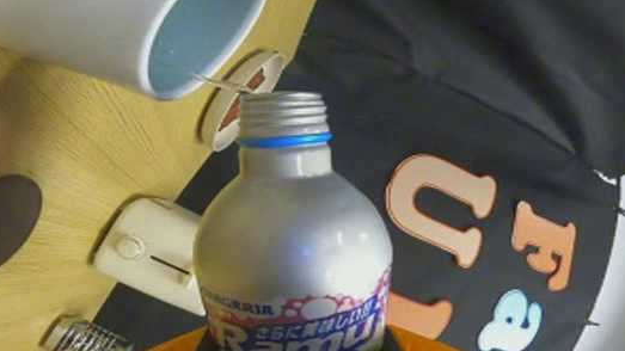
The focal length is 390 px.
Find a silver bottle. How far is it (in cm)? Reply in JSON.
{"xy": [292, 240], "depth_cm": 10.2}
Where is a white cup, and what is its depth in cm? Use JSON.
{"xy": [111, 1], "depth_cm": 8.9}
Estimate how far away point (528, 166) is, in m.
0.889
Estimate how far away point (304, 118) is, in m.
0.106
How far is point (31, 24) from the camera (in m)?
0.096
